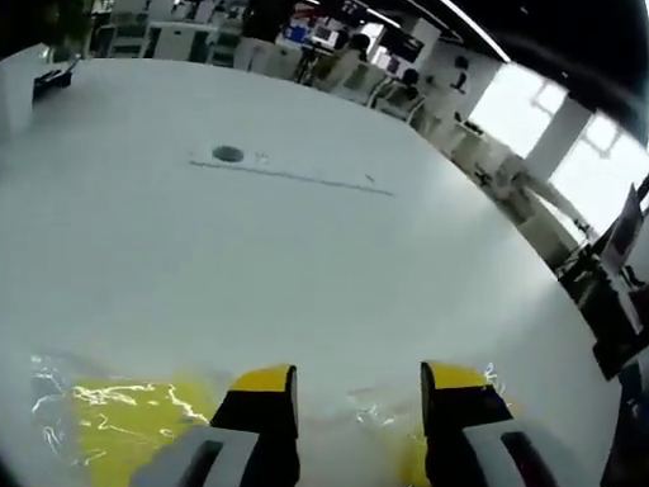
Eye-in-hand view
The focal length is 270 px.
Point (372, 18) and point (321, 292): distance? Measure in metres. 7.29m
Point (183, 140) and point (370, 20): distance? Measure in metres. 7.07m
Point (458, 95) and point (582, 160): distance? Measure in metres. 2.54m
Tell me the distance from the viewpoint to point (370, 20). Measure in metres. 4.83m
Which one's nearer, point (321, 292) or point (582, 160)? point (321, 292)
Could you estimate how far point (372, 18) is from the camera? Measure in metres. 4.81m
